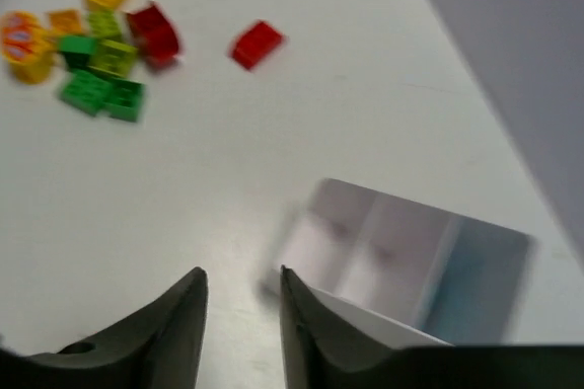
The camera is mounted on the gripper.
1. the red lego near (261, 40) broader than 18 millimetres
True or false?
True
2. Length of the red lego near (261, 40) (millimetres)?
55
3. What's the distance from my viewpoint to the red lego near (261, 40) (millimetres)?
430
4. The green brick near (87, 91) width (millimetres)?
38
